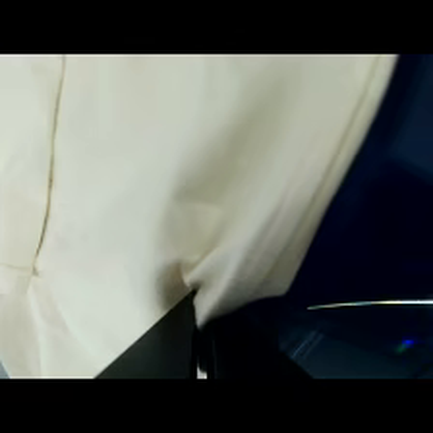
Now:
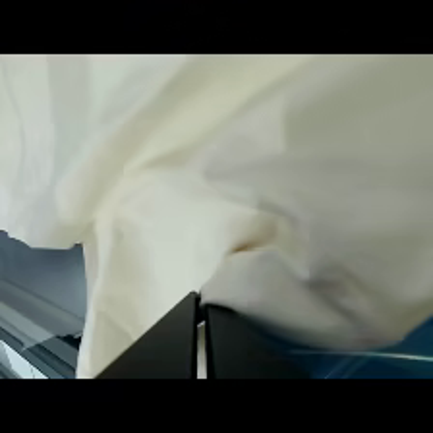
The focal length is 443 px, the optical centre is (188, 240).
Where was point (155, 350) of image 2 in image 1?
on the gripper
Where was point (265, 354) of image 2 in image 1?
on the gripper
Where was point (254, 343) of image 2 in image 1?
on the gripper
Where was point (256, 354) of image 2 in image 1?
on the gripper
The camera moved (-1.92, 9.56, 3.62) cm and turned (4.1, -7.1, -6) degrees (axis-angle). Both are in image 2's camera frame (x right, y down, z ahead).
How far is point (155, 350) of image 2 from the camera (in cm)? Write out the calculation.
In image 1: it moves with the camera, so can't triangulate
Depth by eye ≈ 14.0 cm
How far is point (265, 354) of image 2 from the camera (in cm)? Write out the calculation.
In image 1: it moves with the camera, so can't triangulate
Depth by eye ≈ 13.8 cm
